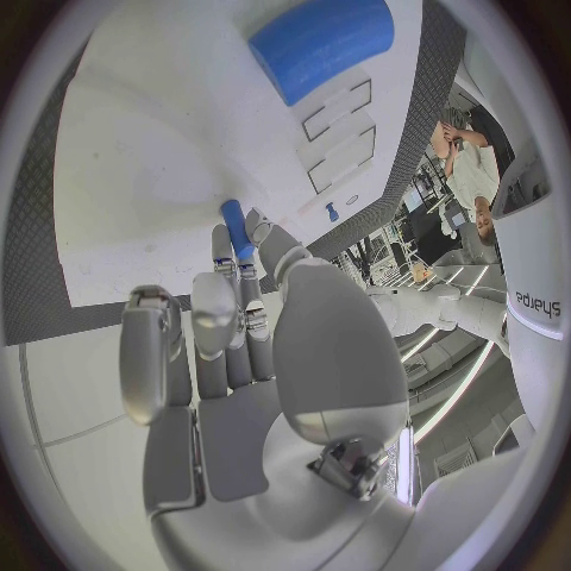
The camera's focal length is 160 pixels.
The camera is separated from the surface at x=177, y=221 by 12 centimetres.
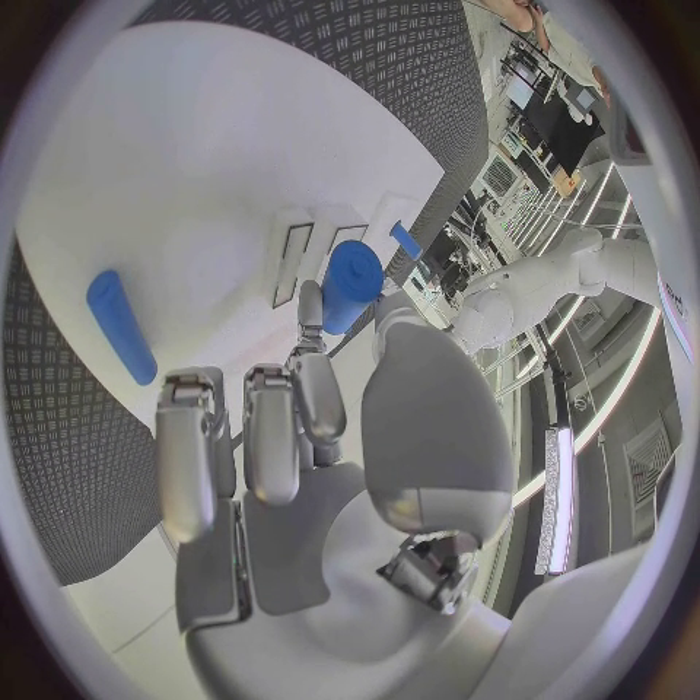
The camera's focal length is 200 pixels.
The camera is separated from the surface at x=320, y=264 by 14 centimetres.
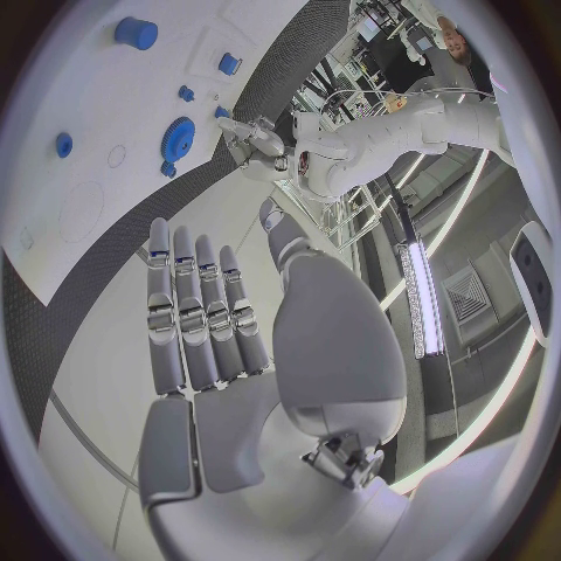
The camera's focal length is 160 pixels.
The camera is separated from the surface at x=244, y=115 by 32 centimetres.
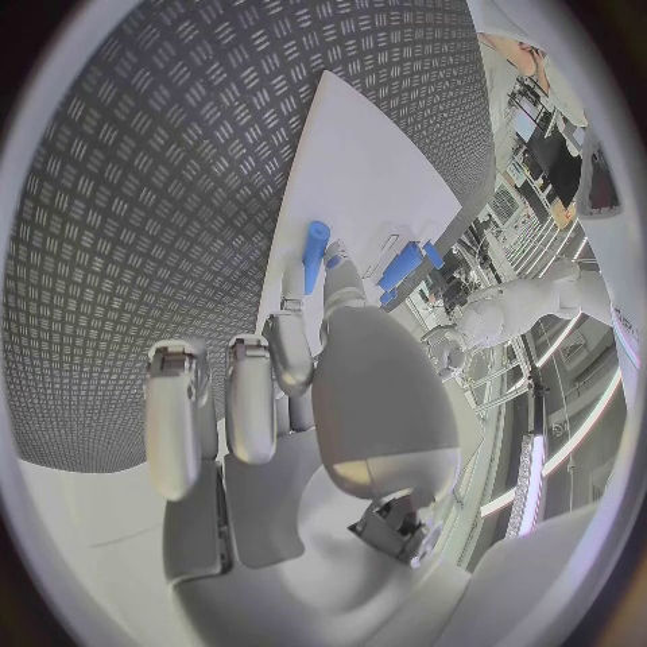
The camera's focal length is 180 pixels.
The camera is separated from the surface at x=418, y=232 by 23 centimetres.
